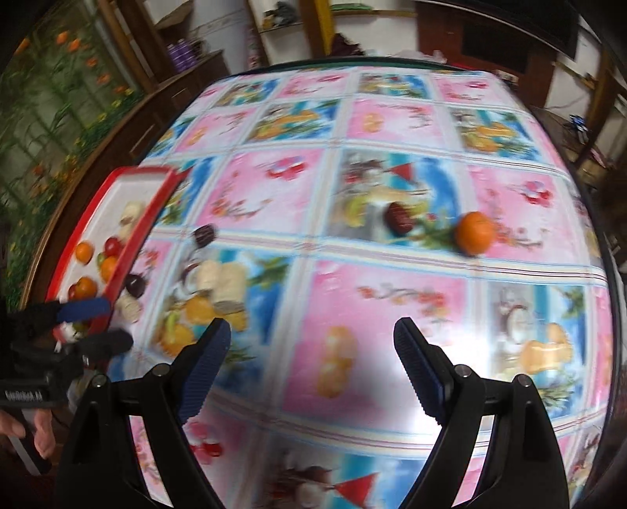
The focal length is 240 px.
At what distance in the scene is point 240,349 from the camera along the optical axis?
0.17 metres

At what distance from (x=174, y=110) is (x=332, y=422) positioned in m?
1.54

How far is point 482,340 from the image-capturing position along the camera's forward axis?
0.14 m

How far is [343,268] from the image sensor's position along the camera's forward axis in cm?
18.9

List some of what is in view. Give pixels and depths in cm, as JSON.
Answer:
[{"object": "worktop", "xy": [392, 298], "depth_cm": 17.1}]

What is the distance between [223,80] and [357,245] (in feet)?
1.93

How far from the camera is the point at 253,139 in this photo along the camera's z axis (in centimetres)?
30.4

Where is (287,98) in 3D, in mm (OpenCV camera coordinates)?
(-40, -280, 354)

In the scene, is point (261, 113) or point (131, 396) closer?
point (131, 396)

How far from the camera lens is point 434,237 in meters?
0.19

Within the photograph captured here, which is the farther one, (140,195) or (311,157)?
(140,195)

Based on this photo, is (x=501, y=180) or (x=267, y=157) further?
(x=267, y=157)

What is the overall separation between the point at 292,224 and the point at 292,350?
11.1cm

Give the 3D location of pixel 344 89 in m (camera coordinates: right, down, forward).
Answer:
(0.058, -0.289, 0.337)

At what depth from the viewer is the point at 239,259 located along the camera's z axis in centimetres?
21.3

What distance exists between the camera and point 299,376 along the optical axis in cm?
15.7

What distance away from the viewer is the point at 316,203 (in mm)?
225

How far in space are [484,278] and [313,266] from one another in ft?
0.47
